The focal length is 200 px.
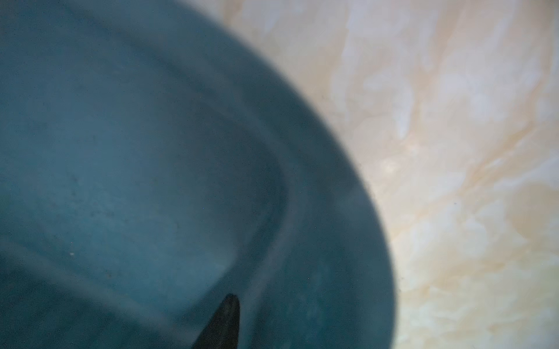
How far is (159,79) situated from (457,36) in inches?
4.53

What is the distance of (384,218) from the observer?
96 mm

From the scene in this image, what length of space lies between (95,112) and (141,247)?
70 mm

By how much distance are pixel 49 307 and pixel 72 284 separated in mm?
15

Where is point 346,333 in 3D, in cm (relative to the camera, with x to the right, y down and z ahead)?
(4.3, 8.3, 11.9)

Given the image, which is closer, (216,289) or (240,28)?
(240,28)

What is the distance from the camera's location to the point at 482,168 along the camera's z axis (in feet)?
0.28

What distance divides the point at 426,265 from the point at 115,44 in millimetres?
173

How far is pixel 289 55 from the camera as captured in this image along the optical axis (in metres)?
0.08

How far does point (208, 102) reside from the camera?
0.275 ft

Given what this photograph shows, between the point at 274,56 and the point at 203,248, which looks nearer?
the point at 274,56

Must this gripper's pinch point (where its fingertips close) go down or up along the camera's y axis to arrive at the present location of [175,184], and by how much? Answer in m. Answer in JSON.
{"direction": "up", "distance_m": 0.051}

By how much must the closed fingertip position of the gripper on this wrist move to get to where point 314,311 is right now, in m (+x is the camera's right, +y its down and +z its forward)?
(0.022, 0.018, 0.020)

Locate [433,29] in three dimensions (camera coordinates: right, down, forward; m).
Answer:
(0.056, -0.052, 0.070)

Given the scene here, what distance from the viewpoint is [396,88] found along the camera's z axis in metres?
0.08

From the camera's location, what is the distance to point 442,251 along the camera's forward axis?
0.325ft

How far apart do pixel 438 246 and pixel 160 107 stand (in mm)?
147

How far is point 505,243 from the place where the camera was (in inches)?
3.69

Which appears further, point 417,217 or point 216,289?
point 216,289

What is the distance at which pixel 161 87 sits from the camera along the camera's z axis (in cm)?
8.4

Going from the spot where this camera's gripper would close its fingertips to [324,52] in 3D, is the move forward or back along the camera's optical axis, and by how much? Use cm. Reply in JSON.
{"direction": "back", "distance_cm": 2.0}

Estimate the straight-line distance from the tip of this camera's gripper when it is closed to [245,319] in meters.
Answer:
0.04

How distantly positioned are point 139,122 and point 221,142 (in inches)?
1.54

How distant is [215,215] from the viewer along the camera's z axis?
4.01 inches

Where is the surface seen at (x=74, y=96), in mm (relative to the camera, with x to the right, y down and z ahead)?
(-91, -38, 89)
